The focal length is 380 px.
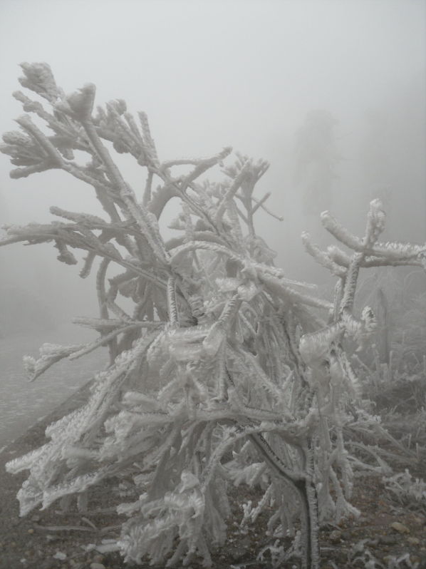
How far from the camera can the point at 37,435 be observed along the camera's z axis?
2635 mm

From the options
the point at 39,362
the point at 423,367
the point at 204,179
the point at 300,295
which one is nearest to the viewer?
the point at 300,295

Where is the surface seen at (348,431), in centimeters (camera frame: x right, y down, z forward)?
(86, 93, 237)

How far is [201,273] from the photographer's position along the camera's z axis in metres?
1.63

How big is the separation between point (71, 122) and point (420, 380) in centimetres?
317

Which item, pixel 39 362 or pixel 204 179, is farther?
pixel 204 179

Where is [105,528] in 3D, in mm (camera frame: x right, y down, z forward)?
(-395, 891, 1379)

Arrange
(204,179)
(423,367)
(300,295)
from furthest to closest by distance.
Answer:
(423,367)
(204,179)
(300,295)

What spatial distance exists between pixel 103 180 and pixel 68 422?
70 centimetres

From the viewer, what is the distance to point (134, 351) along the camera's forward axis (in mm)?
995

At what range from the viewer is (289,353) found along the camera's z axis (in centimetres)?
108

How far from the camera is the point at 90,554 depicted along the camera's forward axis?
3.82ft

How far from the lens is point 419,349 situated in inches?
157

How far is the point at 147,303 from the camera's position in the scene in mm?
1340

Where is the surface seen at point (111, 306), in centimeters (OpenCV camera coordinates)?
(-34, 7, 127)

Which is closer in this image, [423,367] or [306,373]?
[306,373]

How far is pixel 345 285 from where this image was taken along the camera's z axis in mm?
771

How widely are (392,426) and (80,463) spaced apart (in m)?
2.17

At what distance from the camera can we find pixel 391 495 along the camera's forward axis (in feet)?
5.56

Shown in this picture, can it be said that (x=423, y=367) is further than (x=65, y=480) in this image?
Yes

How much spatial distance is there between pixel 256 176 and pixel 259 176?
0.09 ft

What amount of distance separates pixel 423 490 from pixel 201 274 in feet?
4.35

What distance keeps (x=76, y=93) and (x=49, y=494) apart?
94 cm
